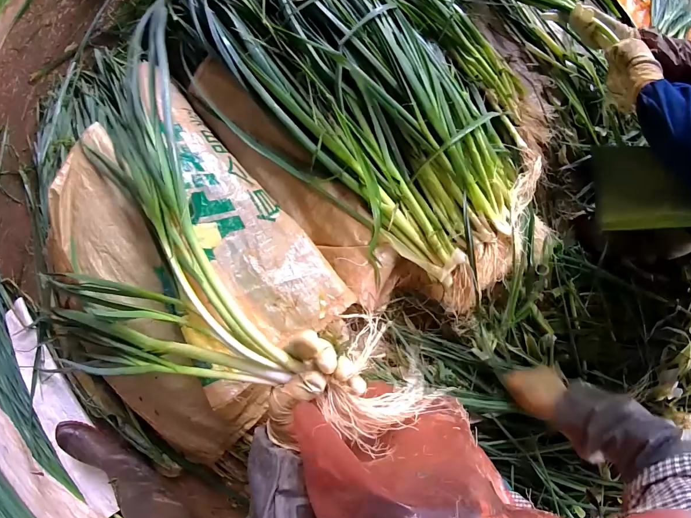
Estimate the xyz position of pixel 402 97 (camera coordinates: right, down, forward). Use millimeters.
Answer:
(69, -225, 455)

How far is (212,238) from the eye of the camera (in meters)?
0.442

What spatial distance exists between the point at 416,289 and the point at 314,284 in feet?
0.679

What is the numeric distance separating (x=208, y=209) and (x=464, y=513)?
0.432m

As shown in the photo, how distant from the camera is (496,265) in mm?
530

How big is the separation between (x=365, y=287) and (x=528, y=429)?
1.344 feet

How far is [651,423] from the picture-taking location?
0.260 m

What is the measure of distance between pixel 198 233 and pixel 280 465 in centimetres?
28.9

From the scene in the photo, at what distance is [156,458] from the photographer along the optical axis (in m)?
0.557

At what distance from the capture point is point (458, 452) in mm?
287

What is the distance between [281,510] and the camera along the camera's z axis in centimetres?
28.4

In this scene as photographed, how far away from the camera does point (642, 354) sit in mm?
475

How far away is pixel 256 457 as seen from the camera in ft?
1.046

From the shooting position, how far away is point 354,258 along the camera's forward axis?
53.0 cm

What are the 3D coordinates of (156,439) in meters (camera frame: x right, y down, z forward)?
(-0.404, 0.345, 0.580)

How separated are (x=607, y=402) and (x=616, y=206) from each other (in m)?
0.301

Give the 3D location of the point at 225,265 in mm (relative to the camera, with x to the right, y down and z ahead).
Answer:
(-159, 6, 450)
